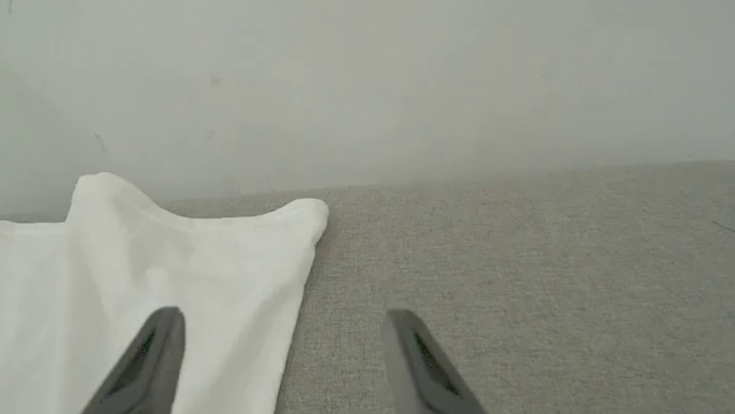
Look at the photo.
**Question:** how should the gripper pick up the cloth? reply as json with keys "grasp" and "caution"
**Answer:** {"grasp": "pinch a raised fold or corner between the fingers", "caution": "lift slowly and avoid catching the fabric underneath"}

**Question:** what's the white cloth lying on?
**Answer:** it's draped over the grey fabric surface.

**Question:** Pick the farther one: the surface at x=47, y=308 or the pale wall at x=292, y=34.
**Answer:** The pale wall at x=292, y=34.

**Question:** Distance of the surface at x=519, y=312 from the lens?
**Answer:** Around 26.5 centimeters.

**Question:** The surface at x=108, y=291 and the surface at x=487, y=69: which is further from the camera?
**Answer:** The surface at x=487, y=69.

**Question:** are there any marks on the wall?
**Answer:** yes, a few faint ones

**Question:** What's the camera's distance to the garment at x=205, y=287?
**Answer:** Around 28.4 centimeters.

